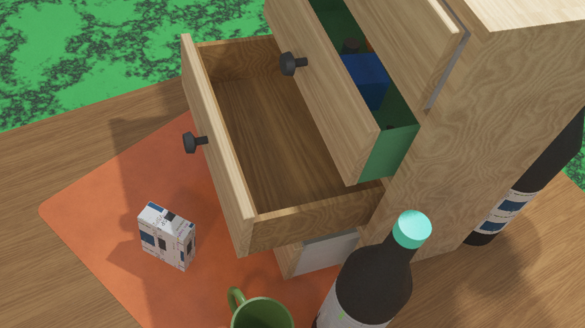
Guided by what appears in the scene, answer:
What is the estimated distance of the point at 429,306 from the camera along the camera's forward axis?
739 millimetres

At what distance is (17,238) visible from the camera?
706 mm

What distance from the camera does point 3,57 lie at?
1.75m

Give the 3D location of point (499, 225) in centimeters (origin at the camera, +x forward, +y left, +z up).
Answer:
(75.8, -30.3, -9.0)

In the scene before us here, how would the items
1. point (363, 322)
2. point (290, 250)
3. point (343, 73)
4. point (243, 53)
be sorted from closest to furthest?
point (343, 73) < point (363, 322) < point (290, 250) < point (243, 53)

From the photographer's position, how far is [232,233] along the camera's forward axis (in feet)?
1.97

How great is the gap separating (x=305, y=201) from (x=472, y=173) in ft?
0.67

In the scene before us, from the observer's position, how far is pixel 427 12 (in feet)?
1.38

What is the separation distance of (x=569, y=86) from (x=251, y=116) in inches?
15.70

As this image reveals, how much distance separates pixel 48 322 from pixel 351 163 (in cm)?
43.3

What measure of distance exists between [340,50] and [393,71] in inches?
7.69

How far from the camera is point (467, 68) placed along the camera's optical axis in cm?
40.7

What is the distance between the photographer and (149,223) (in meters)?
0.65

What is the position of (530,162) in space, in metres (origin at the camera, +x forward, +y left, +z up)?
(0.614, -0.283, 0.001)

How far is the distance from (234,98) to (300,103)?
95mm

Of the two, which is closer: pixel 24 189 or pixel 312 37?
pixel 312 37

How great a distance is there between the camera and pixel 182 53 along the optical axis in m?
0.68

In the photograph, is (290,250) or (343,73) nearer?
(343,73)

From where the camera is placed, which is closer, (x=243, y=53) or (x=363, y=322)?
(x=363, y=322)

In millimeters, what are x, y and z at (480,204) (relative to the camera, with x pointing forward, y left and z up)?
(672, -244, -53)

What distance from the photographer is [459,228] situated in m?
0.72

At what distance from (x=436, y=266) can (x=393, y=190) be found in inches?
10.95

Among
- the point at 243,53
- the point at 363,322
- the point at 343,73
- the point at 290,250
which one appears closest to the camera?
the point at 343,73
